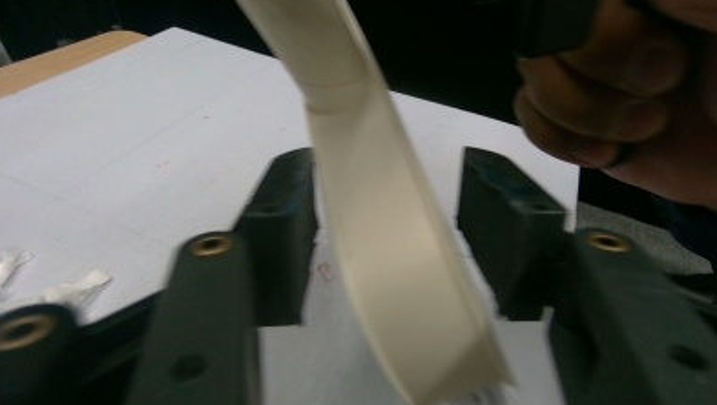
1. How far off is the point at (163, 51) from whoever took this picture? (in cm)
46.0 cm.
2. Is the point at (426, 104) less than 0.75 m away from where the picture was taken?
Yes.
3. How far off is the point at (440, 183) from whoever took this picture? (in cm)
32.8 cm.
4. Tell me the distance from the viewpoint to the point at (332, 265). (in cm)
25.5 cm.
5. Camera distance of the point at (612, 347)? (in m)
0.059 m.
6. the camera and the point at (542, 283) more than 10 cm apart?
No.
